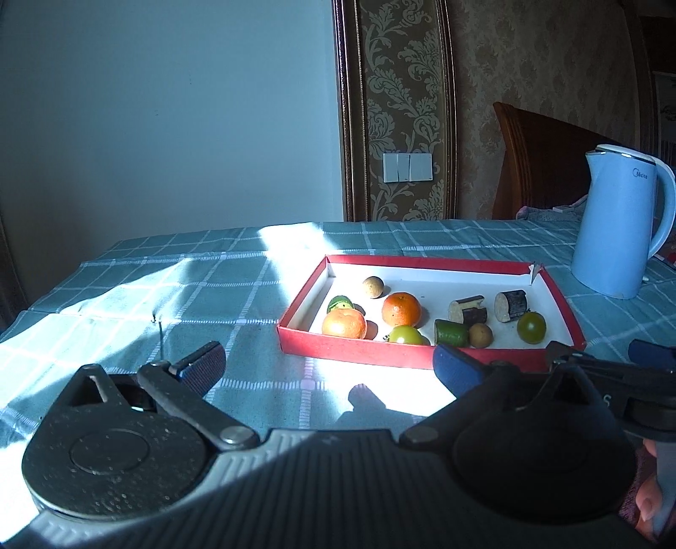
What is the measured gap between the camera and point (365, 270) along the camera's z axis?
44.9 centimetres

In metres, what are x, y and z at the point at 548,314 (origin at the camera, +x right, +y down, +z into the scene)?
(0.276, 0.060, 0.324)

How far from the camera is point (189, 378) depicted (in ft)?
0.328

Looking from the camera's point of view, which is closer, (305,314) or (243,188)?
(305,314)

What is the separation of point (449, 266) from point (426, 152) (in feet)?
2.092

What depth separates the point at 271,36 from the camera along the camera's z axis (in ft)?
2.346

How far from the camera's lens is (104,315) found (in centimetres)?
38.1

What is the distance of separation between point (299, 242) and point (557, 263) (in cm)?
50.0

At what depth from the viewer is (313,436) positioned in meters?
0.059

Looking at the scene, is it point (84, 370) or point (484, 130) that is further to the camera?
point (484, 130)

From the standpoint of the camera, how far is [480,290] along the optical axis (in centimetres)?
39.3

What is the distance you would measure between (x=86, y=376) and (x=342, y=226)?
63.2cm

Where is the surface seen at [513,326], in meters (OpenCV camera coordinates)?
(0.215, 0.070, 0.318)

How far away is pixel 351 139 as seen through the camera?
0.837 meters

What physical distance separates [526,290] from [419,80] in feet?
2.492

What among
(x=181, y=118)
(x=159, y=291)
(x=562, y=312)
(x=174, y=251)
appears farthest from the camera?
(x=181, y=118)

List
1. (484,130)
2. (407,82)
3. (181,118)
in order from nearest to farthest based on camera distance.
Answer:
(181,118), (407,82), (484,130)

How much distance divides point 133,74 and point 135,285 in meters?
0.688

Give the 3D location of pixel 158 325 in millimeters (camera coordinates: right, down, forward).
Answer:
(-222, 76, 361)

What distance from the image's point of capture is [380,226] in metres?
0.681

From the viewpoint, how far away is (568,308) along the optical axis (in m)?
0.281

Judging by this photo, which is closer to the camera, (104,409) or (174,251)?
(104,409)

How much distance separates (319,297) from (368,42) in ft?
2.555
